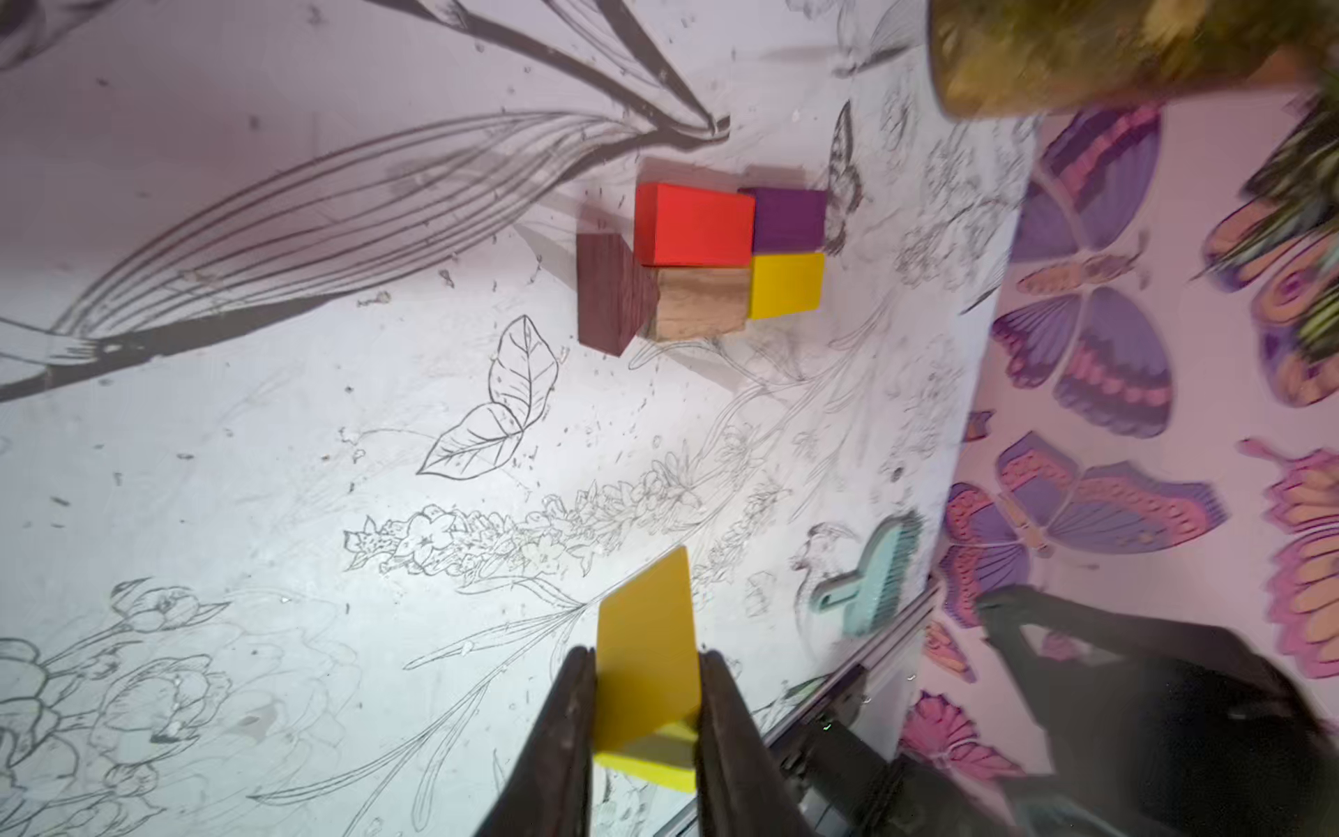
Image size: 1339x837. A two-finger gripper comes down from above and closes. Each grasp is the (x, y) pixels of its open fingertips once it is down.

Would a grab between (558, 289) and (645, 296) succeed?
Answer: Yes

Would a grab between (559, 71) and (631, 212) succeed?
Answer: No

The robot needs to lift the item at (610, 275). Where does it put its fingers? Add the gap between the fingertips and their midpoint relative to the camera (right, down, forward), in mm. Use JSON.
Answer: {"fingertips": [[582, 194], [593, 379]], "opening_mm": 67, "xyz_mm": [-24, -44, 186]}

